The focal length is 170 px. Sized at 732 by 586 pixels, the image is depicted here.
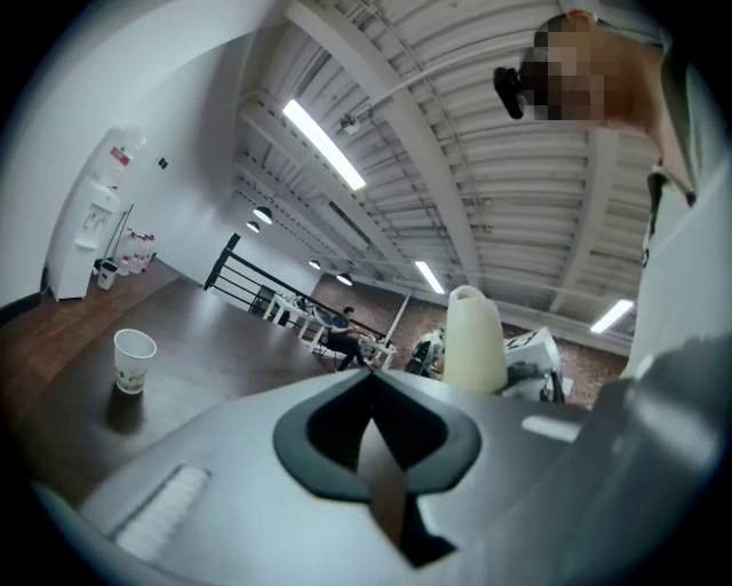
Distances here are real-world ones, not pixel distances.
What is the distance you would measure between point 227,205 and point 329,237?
3.32 metres

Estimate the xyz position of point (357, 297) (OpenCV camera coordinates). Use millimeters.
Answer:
(-330, 312, 5779)

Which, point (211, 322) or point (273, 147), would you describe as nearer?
point (211, 322)

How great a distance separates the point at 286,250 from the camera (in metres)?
5.11

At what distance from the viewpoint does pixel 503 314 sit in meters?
3.11

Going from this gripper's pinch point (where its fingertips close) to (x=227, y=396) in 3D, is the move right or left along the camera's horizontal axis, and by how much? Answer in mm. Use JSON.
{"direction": "left", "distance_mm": 337}

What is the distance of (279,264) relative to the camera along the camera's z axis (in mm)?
5175

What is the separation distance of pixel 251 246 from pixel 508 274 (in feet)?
21.23

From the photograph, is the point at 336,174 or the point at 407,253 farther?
the point at 407,253

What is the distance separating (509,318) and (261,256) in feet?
22.20

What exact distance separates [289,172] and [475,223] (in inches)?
134.52

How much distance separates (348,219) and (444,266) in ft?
7.29

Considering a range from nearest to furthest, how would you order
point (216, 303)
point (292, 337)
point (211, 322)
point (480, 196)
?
point (211, 322), point (216, 303), point (292, 337), point (480, 196)

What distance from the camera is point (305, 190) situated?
10.849ft

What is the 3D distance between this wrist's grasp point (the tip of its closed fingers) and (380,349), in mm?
3354

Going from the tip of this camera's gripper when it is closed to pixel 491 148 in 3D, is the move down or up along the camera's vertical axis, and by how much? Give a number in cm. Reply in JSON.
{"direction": "up", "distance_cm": 131.8}

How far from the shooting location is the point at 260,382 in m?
0.43

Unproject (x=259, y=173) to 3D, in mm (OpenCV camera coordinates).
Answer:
(-2399, -2540, 3055)

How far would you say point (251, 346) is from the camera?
602mm

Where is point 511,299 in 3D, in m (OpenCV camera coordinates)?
(3.088, 0.249, 3.062)

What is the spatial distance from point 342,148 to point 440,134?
4.215 feet

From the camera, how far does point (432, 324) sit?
399.9 cm

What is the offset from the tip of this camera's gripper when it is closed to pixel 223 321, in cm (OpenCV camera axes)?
(-64.6, 9.5, 52.2)

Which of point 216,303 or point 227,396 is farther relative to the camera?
point 216,303

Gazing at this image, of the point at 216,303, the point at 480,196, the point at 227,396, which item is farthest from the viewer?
the point at 480,196

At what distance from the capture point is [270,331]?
88.4 cm

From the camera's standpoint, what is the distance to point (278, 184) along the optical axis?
11.150 feet
